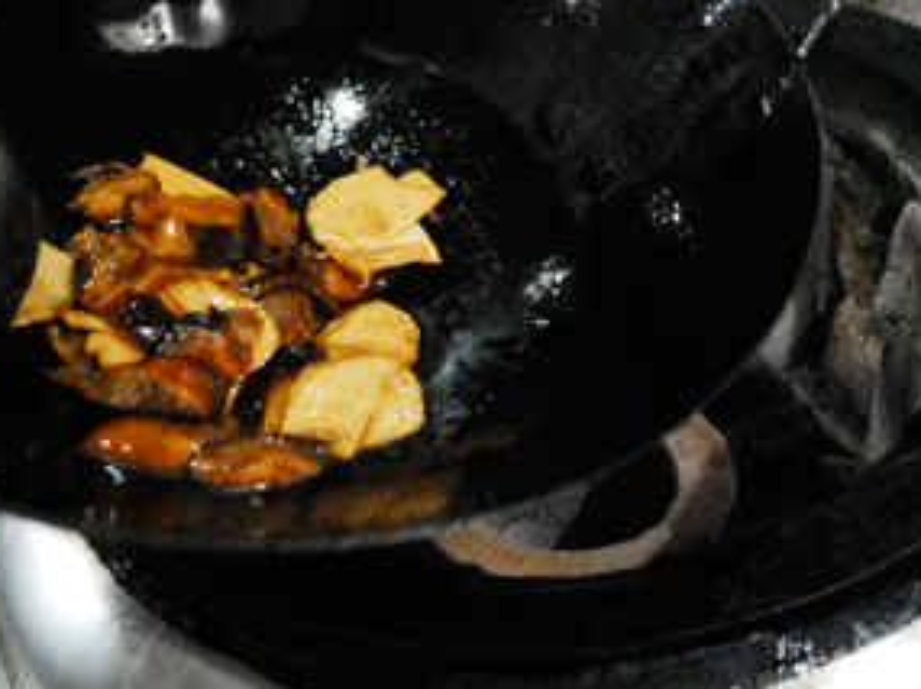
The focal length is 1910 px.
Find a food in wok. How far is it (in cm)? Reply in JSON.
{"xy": [237, 318], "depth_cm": 79.9}
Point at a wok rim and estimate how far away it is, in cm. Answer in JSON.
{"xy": [331, 493], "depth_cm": 69.4}
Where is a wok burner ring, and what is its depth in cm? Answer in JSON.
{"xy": [770, 580], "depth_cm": 71.1}
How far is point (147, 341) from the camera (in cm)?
79.2
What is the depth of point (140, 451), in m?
0.735
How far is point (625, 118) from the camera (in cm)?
84.2
